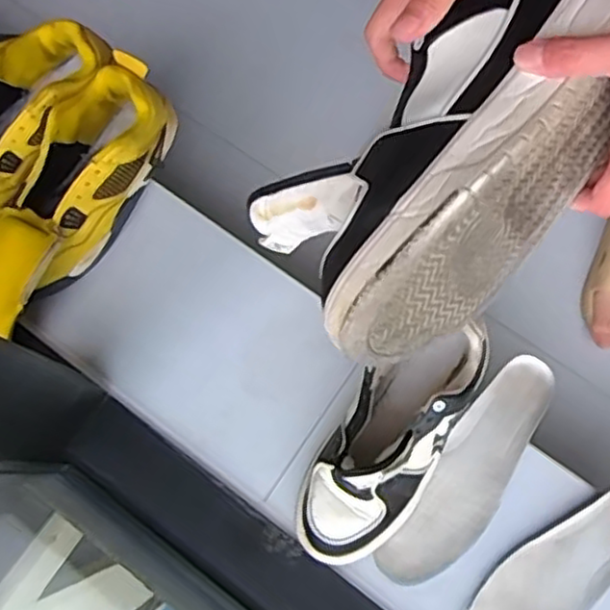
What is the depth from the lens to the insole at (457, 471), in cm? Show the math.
Edges: (541, 360), (399, 584)
Actual span parallel to the image plane ≈ 28.0 cm
Span in the image = sqrt((541 - 399)^2 + (584 - 360)^2) = 265 px
Focal length ≈ 690 px
Distance from the camera = focal length * actual span / span in the image = 690 * 28.0 / 265 = 72.9 cm
